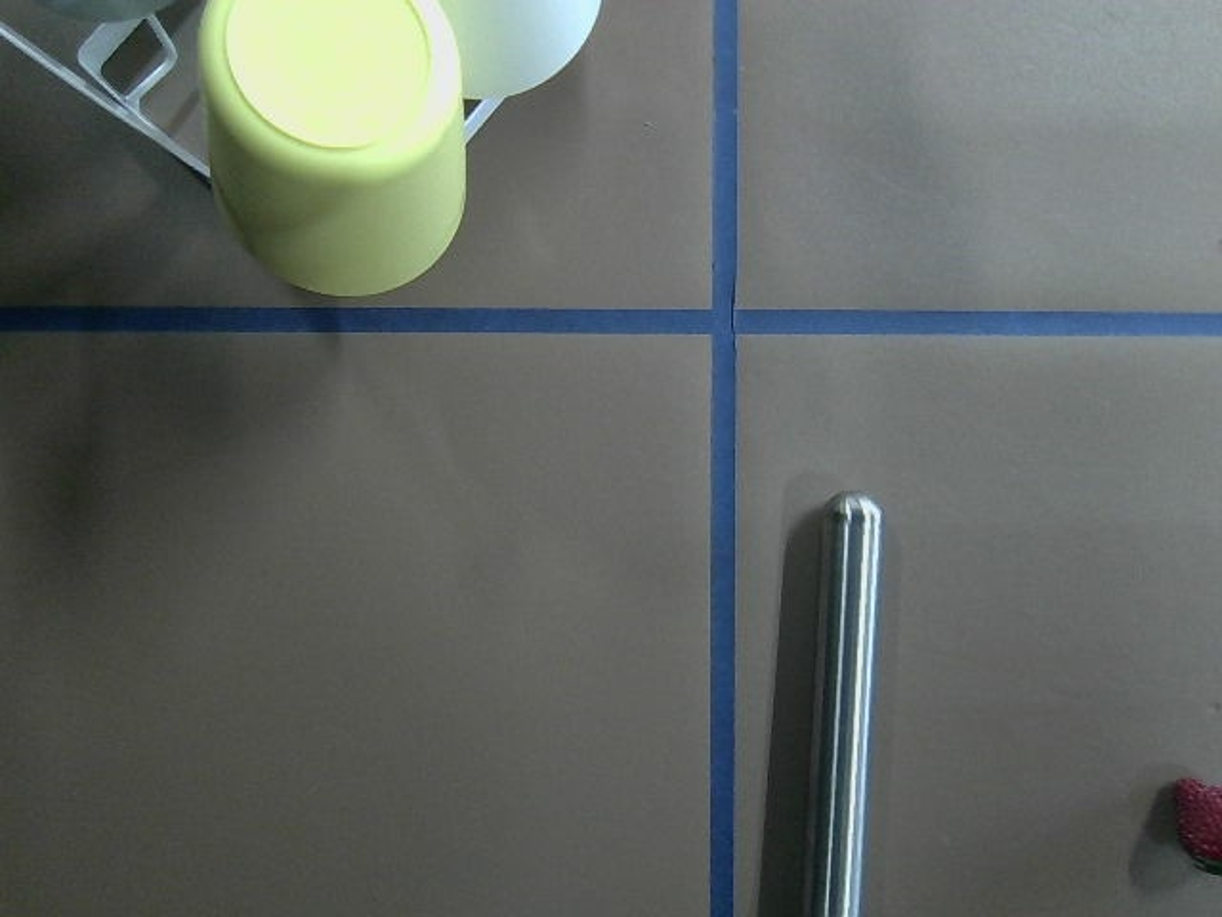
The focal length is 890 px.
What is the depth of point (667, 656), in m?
0.358
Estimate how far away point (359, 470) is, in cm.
35.2
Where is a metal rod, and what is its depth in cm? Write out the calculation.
Pixel: (854, 516)
Edges: (821, 704), (869, 706)
Size in the image = √((869 - 821)² + (706 - 704)²) = 48 px
True size ≈ 1.8 cm
Depth = focal length × true size / size in the image = 890 × 1.8 / 48 = 33.4 cm
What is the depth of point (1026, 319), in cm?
35.9
